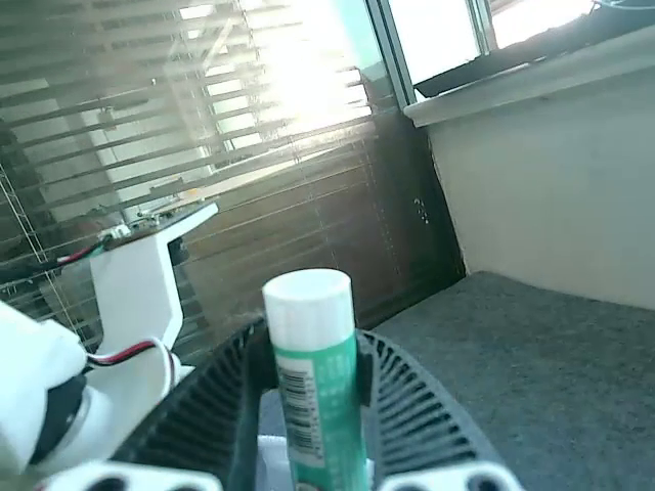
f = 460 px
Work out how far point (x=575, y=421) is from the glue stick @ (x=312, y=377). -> ~35.3 centimeters
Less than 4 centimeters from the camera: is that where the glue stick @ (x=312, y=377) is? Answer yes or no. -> no
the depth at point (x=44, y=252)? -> ~49.4 centimeters
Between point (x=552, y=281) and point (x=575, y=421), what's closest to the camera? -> point (x=575, y=421)
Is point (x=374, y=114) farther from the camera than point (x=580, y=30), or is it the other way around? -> point (x=374, y=114)
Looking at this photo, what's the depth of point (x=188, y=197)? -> ~54.9 centimeters
